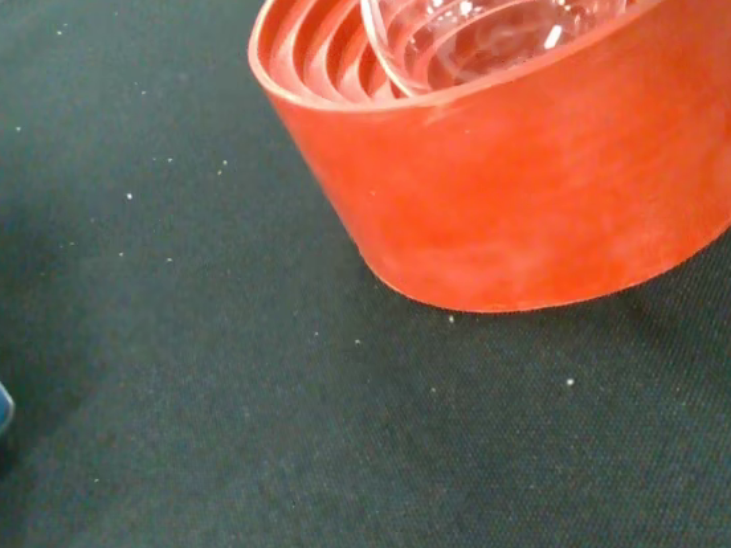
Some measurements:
Which of point (591, 54) and point (673, 303) is the camera farther from? point (673, 303)
Between point (125, 52) and point (311, 1), what's the distance (cm)? Just the number. 16.3
How far from the camera would you say point (11, 152) is (cm)? Just the number. 28.9
Of point (115, 408) and the stand @ (530, 178), which lies nearer to the camera? stand @ (530, 178)
Point (125, 52) — depth (cm)? Just the number. 31.1
